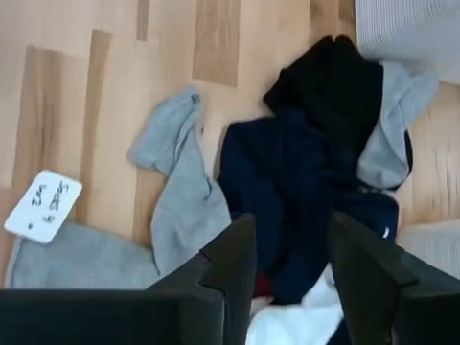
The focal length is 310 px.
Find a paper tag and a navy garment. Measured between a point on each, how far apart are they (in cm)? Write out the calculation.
Paper tag: at (39, 214), depth ≈ 22.6 cm
Navy garment: at (288, 182), depth ≈ 28.6 cm
Difference across the image ≈ 19.0 cm
Depth difference = 28.6 − 22.6 = 6.0 cm
Total distance = √(difference across the image² + depth difference²) = √(19.0² + 6.0²) = 19.9 cm
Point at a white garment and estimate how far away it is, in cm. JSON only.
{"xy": [301, 324], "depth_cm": 24.8}
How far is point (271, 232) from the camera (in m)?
0.272
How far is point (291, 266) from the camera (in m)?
0.266
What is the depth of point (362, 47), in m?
0.379
